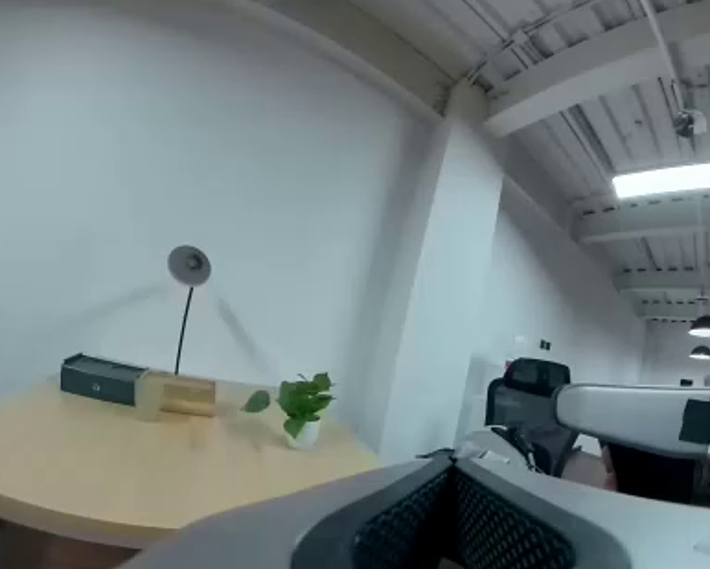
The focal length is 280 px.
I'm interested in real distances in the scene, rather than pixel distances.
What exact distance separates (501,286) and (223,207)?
1.913 meters

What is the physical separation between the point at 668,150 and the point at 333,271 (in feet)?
8.751

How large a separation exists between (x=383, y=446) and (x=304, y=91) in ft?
6.261

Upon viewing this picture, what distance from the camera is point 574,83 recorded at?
107.3 centimetres

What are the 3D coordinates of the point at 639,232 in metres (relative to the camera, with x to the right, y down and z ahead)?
(2.835, -0.691, 1.912)

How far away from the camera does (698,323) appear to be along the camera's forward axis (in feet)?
5.934

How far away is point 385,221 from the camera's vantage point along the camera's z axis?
5.304 feet

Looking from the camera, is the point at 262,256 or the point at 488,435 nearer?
the point at 488,435

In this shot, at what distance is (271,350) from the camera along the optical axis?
1.337 metres

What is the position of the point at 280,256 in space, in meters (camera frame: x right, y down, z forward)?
(-0.356, -0.133, 1.390)

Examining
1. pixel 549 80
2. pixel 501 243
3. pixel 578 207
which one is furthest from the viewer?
pixel 578 207

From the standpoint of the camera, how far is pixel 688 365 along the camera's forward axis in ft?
7.875

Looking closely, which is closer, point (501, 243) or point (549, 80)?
point (549, 80)

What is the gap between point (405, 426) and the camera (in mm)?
1309

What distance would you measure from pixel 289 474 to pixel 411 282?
3.484 ft

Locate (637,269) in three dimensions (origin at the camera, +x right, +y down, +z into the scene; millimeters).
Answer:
(4387, -440, 2971)

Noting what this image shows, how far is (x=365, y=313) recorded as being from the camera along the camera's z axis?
60.57 inches

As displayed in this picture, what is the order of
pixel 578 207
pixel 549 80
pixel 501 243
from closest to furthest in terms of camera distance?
pixel 549 80, pixel 501 243, pixel 578 207

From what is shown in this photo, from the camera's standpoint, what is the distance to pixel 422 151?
5.697 feet

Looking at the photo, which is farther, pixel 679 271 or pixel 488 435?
pixel 679 271

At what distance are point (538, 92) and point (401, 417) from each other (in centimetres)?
201.5

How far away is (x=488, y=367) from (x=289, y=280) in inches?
51.03

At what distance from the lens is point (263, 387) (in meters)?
1.249
